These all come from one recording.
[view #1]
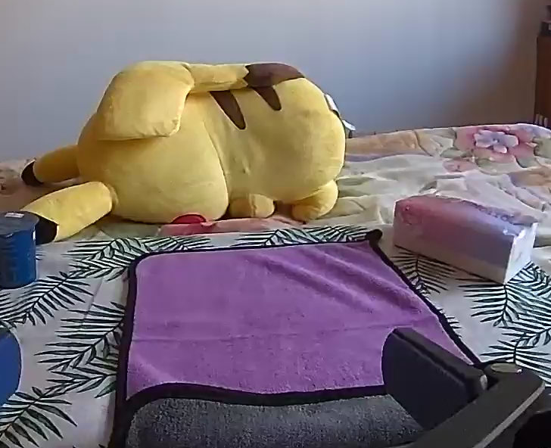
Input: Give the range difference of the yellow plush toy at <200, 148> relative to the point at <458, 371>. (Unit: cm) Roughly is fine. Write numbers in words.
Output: sixty-two centimetres
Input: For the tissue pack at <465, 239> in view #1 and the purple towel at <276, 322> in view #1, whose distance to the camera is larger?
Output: the tissue pack
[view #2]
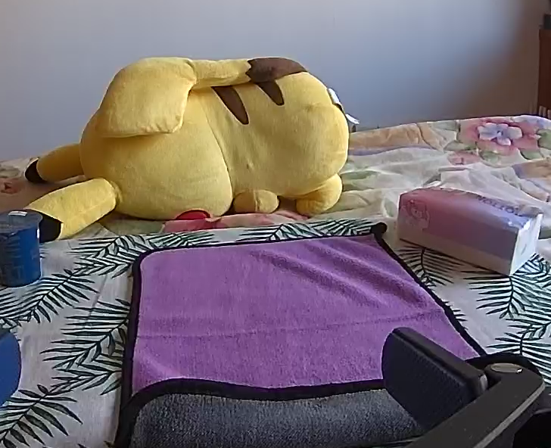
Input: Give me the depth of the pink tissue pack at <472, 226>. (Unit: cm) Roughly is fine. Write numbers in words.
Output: fifty-seven centimetres
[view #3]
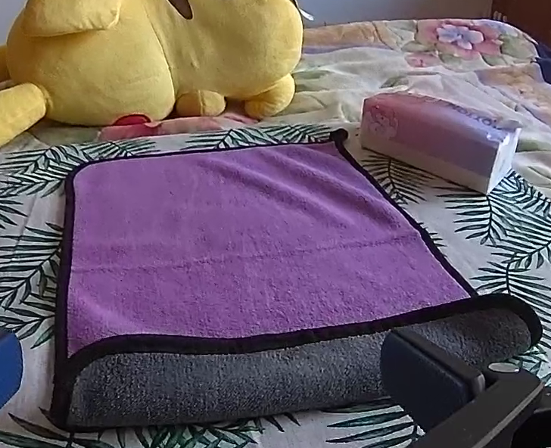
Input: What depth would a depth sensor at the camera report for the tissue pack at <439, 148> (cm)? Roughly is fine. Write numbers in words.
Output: fifty-two centimetres
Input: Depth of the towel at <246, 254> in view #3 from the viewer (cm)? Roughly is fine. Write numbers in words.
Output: forty centimetres
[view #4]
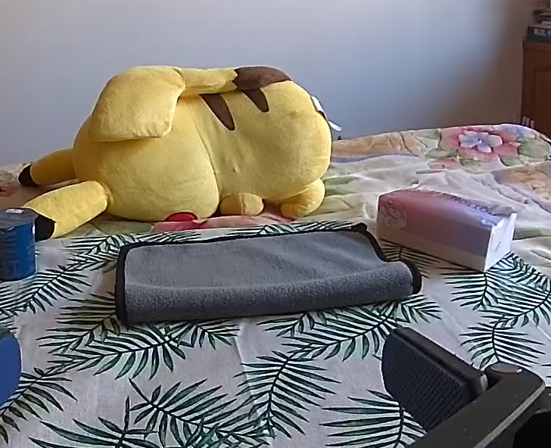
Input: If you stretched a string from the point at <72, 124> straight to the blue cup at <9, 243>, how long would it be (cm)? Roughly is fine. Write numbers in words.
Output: one hundred twenty-five centimetres
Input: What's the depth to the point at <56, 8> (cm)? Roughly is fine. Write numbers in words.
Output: one hundred fifty-three centimetres
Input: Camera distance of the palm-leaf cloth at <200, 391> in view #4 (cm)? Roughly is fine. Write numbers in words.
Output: thirty-nine centimetres
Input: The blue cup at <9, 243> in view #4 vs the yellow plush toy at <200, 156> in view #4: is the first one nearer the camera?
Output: yes
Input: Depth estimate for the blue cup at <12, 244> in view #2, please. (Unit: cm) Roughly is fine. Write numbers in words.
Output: fifty centimetres
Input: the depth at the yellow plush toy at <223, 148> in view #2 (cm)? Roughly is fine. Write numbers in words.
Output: seventy-four centimetres
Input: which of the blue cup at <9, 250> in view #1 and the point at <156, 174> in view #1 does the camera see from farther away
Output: the point at <156, 174> in view #1
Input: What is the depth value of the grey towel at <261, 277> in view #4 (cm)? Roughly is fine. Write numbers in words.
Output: fifty-five centimetres
